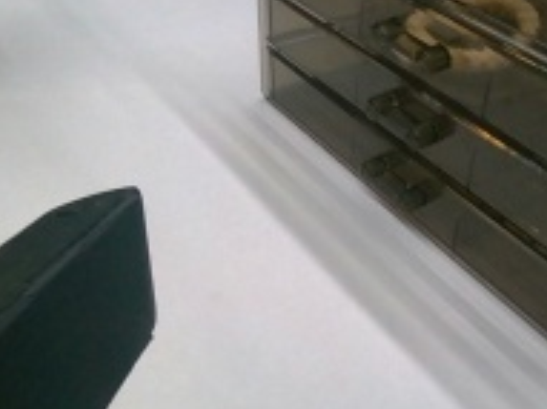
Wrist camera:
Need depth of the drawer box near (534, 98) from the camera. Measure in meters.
Around 0.190 m.
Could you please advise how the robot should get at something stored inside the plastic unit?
Grip the small handle on the front and pull it gently straight out, keeping the unit steady.
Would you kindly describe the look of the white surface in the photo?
Plain and white, with soft grey streaks
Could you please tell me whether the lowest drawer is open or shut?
The lowest drawer appears to be shut.
